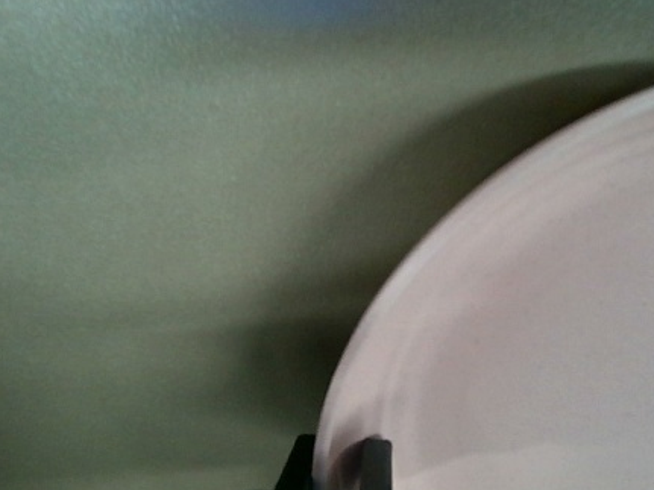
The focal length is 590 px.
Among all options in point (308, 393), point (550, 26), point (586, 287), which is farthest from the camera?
point (308, 393)

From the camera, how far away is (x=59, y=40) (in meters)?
0.124

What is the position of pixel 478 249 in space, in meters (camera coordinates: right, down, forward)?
(0.034, 0.001, 0.130)

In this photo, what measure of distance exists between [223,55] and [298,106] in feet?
0.059

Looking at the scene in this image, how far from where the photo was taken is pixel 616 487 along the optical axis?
0.162 meters

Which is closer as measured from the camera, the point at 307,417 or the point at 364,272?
the point at 364,272

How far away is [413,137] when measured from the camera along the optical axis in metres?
0.128

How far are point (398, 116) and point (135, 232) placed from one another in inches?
2.61

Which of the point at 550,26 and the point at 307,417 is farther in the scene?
the point at 307,417

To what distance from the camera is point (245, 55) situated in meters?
0.123

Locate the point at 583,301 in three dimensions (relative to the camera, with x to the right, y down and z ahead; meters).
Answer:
(0.063, 0.014, 0.139)

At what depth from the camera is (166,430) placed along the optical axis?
0.167 meters

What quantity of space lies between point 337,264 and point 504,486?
0.083 m

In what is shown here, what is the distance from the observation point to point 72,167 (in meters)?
0.135

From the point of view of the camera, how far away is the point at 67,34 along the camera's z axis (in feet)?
0.404

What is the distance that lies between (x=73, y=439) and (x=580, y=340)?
5.58 inches

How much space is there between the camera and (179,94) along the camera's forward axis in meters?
0.127
